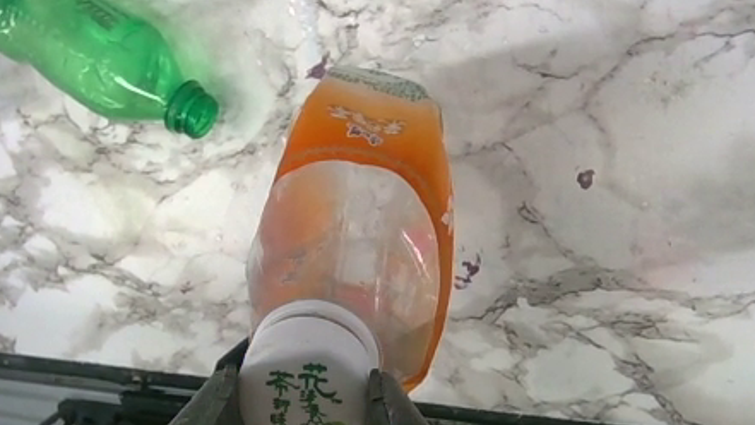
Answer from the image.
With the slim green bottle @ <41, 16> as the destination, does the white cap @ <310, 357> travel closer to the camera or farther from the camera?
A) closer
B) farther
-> B)
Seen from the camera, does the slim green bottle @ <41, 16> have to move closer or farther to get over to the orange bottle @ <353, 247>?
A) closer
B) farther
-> A)
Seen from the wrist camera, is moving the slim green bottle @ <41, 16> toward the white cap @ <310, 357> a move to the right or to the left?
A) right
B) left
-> A)
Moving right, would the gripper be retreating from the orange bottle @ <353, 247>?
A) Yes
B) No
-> B)
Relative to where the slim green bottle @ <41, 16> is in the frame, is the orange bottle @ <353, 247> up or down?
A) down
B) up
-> A)
